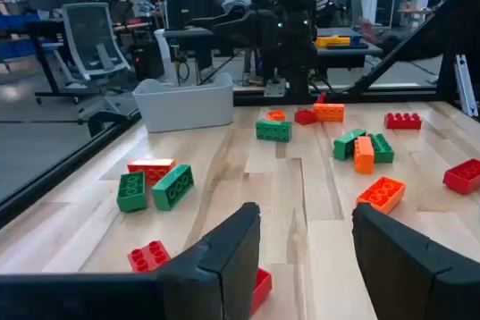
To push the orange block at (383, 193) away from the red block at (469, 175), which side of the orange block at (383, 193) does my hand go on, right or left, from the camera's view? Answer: Right
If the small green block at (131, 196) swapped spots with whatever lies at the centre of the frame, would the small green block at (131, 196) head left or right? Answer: Right
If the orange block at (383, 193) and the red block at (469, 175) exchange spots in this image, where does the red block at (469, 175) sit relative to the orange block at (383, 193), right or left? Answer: Left
